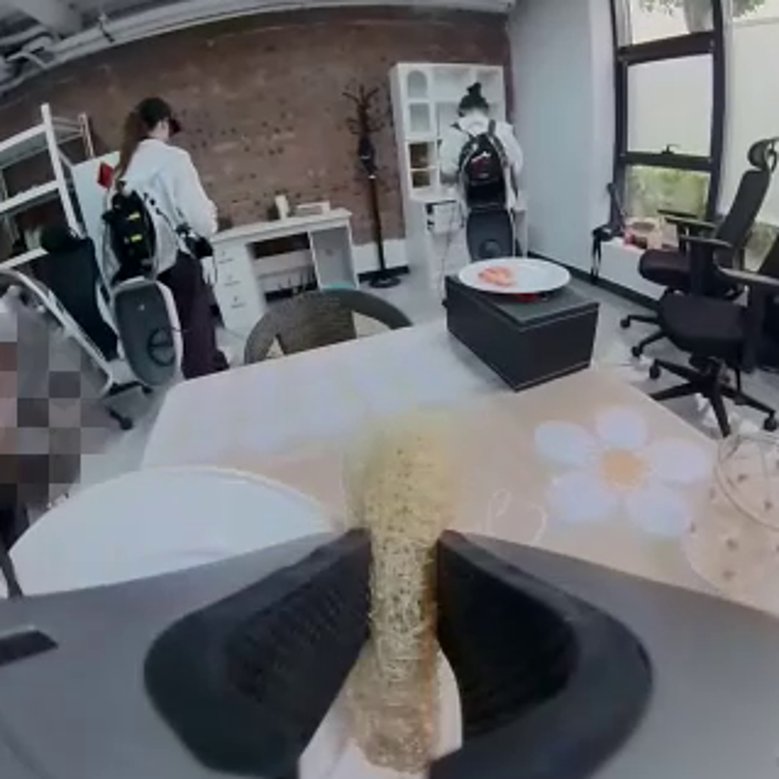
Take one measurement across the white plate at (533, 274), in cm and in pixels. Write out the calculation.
Physical span ≈ 14.8 cm
Edge pixels: (460, 277), (567, 277)
Span in the image = 567 − 460 = 107 px
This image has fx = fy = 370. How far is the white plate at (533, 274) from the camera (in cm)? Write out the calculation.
Distance from the camera = focal length × physical span ÷ span in the image = 370 × 14.8 ÷ 107 = 51.2 cm
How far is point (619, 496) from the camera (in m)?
0.289
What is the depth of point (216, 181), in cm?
281.0
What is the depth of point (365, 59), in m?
2.722
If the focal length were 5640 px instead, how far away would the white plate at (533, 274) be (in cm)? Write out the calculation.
Distance from the camera = focal length × physical span ÷ span in the image = 5640 × 14.8 ÷ 107 = 780.1 cm
